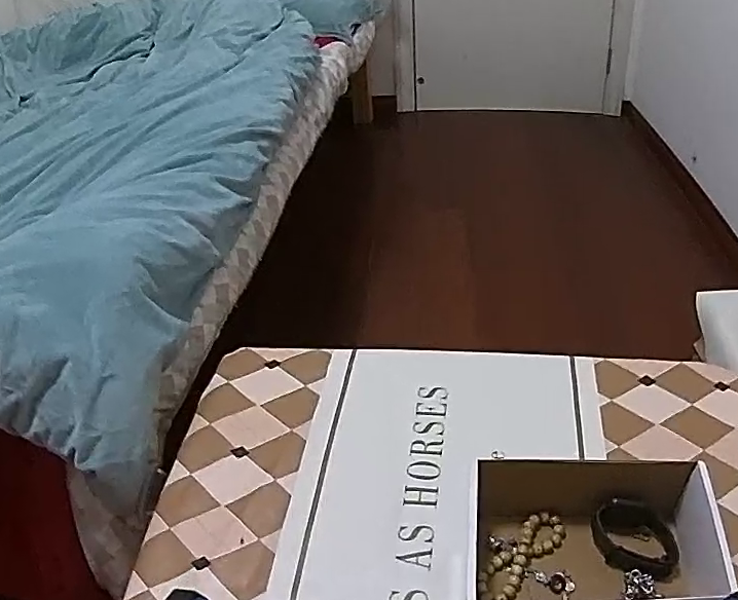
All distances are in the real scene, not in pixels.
**Question:** What is the Euclidean distance between the spot at [698, 120] and the spot at [40, 237]?
**Answer:** ~5.9 ft

**Question:** So how far away from us is the spot at [336, 297] in this picture?
**Answer:** ~5.0 ft

**Question:** camera to the spot at [380, 17] distance pls
**Answer:** ~7.1 ft

**Question:** Find the distance between the spot at [370, 102] and the camera.
**Answer:** ~8.1 ft

